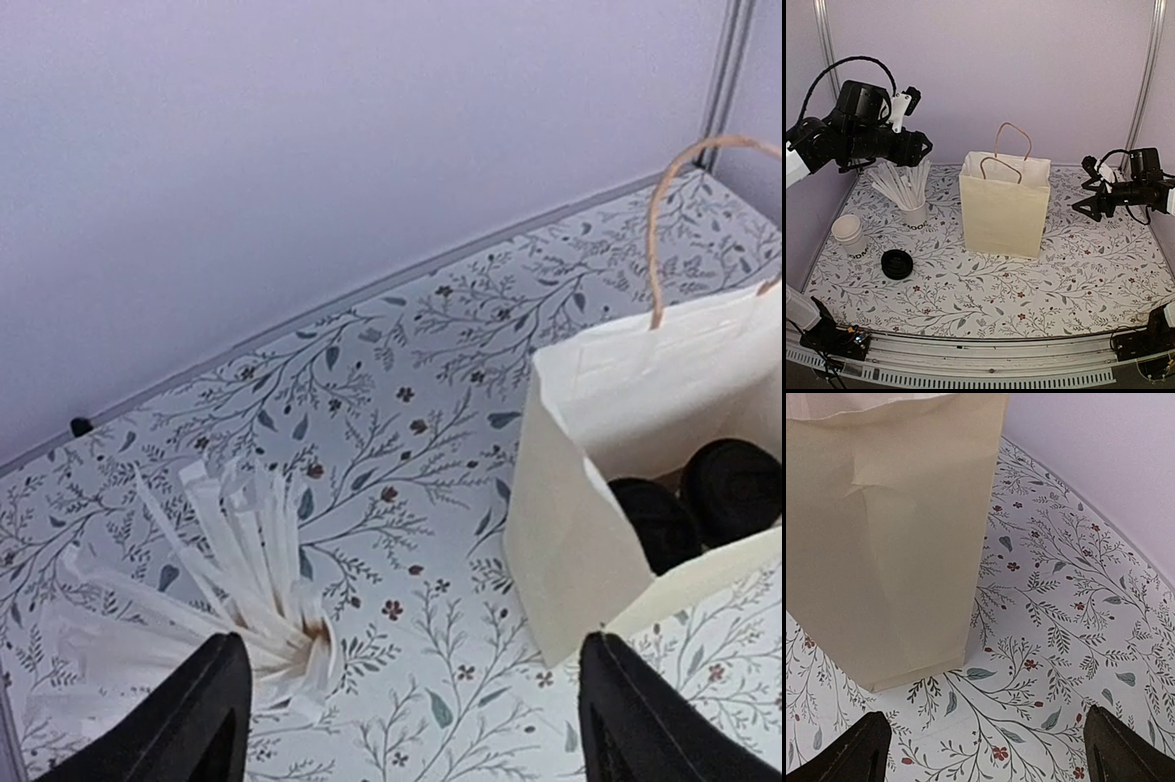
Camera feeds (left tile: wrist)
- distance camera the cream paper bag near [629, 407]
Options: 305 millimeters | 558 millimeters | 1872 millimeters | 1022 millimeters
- 305 millimeters
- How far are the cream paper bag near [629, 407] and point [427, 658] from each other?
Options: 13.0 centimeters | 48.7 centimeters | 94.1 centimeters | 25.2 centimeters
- 25.2 centimeters
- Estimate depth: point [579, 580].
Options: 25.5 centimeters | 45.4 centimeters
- 25.5 centimeters
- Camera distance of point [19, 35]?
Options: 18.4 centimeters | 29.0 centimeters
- 29.0 centimeters
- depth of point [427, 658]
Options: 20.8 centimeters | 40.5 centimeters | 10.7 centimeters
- 40.5 centimeters
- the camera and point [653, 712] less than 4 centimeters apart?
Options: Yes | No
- No
